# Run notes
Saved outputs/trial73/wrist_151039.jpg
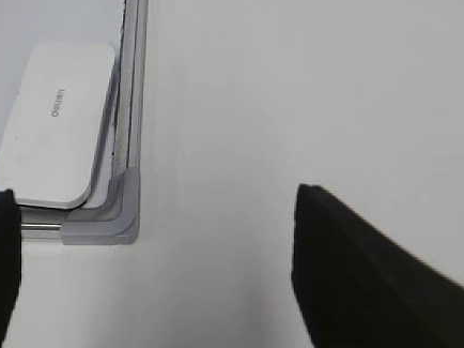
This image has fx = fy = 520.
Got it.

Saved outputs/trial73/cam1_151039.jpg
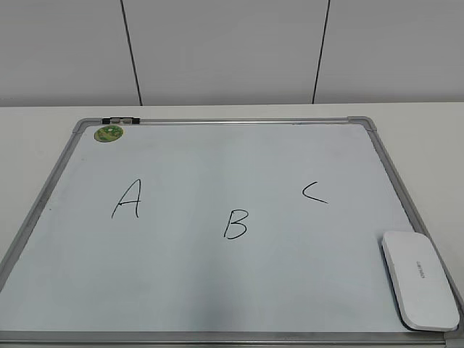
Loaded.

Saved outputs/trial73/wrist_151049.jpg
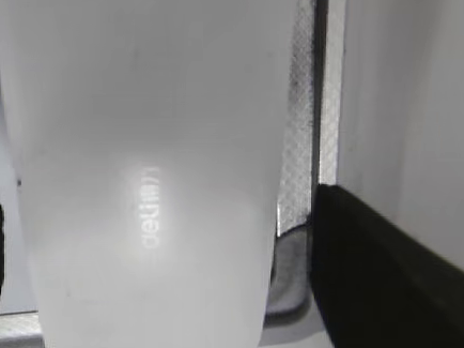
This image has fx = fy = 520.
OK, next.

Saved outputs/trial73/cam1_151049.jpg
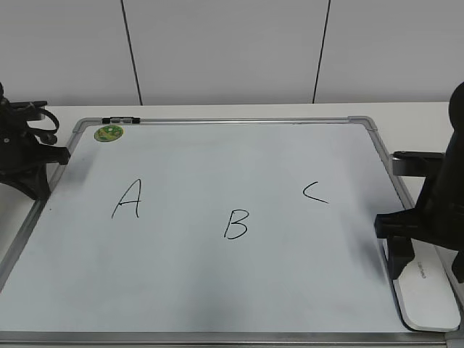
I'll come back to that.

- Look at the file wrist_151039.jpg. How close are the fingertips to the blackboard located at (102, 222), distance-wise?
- 8.6 inches.
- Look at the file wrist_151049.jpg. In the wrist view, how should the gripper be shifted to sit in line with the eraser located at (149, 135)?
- 0.1 inches left; 0.8 inches up.
